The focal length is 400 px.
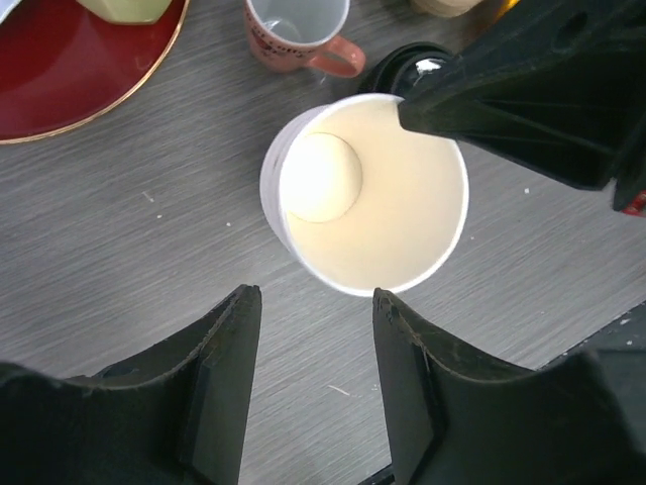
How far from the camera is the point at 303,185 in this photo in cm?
22.1

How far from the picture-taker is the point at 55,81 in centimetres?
29.2

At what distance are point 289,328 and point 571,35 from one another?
1.008 ft

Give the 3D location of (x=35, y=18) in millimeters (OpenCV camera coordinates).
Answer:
(-209, -164, 285)

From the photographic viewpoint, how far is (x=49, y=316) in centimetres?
30.9

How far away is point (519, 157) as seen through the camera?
0.149m

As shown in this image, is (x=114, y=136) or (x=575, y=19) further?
(x=114, y=136)

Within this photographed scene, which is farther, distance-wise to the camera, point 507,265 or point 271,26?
point 507,265

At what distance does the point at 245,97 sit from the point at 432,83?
0.730 feet

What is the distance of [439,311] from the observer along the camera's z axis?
40.0cm

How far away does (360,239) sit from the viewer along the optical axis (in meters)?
0.216

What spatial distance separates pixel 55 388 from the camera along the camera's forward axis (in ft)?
0.128

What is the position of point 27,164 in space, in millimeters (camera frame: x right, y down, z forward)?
(-224, -61, 296)

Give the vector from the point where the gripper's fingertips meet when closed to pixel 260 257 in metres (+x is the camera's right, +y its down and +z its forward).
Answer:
(-0.052, -0.007, 0.199)

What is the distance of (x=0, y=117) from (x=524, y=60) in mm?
342

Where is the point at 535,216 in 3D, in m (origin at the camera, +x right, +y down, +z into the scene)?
(0.226, -0.030, 0.420)

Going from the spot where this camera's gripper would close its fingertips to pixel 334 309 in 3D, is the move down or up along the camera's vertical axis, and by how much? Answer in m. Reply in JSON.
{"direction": "down", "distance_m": 0.042}

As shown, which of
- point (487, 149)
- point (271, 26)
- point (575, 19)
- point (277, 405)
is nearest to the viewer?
point (575, 19)

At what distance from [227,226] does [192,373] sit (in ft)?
0.904

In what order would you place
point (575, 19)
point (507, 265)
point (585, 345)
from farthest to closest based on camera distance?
point (585, 345)
point (507, 265)
point (575, 19)

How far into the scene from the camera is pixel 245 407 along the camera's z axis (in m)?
0.120

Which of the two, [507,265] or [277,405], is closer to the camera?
[277,405]

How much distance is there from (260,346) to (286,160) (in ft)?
0.779

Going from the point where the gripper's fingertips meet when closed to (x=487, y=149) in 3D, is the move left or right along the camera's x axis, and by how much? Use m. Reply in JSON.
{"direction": "right", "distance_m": 0.068}

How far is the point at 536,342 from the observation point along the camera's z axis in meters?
0.435

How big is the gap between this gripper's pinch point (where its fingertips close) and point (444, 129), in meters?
0.084

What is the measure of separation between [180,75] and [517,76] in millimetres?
281
